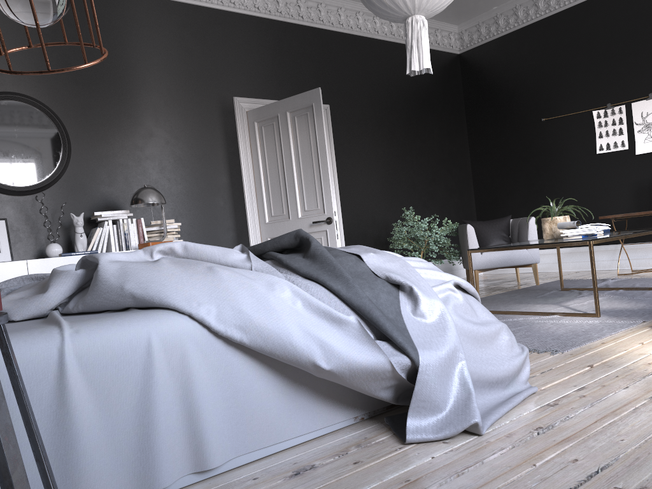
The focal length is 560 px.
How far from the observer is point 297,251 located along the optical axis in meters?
2.53

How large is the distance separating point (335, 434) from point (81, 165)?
4262mm

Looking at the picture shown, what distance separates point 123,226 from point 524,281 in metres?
4.82

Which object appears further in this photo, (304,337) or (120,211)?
(120,211)

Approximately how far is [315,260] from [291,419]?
64 cm

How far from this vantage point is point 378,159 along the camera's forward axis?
25.5 feet

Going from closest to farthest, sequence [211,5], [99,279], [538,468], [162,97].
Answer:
[538,468], [99,279], [162,97], [211,5]

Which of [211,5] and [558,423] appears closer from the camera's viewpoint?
[558,423]

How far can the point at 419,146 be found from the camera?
8.29 m

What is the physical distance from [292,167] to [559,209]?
2.78 meters

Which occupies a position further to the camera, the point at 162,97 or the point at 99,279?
the point at 162,97

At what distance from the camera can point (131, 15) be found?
5753 millimetres

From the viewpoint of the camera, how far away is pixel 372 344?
2006 mm

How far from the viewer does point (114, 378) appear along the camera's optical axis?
1712mm

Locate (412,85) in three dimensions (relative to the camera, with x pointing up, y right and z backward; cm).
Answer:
(250, 126, -827)

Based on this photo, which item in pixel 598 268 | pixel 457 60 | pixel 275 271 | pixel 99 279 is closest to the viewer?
pixel 99 279

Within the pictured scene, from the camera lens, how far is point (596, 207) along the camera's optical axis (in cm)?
749

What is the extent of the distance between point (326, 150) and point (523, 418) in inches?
165

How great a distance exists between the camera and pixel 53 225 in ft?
17.1

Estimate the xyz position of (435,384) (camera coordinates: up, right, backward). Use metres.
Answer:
(-0.47, 0.40, -2.05)

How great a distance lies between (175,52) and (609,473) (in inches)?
227

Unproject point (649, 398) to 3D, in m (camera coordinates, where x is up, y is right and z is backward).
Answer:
(-0.56, 1.27, -2.21)

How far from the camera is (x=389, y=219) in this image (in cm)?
784
